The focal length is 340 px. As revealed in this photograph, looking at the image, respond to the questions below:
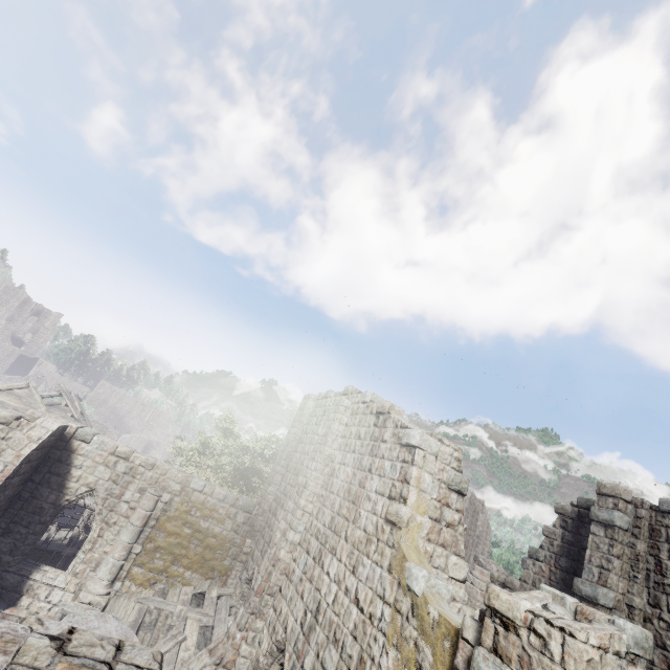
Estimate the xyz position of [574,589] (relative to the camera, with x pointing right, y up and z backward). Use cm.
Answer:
(769, -820, -1077)

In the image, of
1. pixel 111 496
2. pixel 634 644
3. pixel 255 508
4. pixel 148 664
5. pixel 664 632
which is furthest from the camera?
pixel 255 508

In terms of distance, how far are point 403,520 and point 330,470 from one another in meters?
5.00

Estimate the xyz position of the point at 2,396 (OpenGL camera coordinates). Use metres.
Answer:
(-19.60, -3.61, -19.75)

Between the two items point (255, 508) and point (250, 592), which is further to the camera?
point (255, 508)

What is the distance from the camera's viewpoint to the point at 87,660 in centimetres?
281

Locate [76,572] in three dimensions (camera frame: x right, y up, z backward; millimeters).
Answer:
(-10032, -9218, -13023)

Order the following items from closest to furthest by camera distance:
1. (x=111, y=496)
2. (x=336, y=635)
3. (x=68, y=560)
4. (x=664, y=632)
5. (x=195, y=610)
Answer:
(x=336, y=635) < (x=664, y=632) < (x=195, y=610) < (x=111, y=496) < (x=68, y=560)

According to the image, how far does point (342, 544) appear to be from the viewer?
30.4 feet

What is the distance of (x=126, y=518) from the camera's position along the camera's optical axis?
13820 mm

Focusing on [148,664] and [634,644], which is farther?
[634,644]

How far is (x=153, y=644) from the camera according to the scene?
36.6 ft

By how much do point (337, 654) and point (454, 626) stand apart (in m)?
3.53

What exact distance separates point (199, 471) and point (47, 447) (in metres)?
9.97

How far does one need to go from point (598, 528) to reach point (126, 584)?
58.8 feet

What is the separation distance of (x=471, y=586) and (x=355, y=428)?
9.35 meters

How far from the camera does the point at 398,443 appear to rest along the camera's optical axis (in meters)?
9.51

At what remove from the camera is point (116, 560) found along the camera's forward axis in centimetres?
1315

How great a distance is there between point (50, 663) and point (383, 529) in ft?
22.5

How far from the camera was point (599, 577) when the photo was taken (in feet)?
35.1

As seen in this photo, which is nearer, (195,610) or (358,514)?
(358,514)

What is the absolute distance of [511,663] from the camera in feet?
14.0

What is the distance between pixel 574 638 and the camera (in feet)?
12.6
